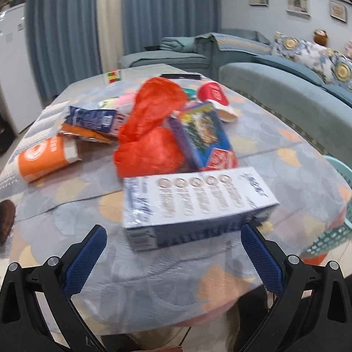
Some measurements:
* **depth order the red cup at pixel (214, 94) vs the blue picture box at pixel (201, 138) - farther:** the red cup
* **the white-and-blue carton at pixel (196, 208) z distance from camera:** 125mm
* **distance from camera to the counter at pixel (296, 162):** 222mm
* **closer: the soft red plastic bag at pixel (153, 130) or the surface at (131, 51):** the soft red plastic bag at pixel (153, 130)
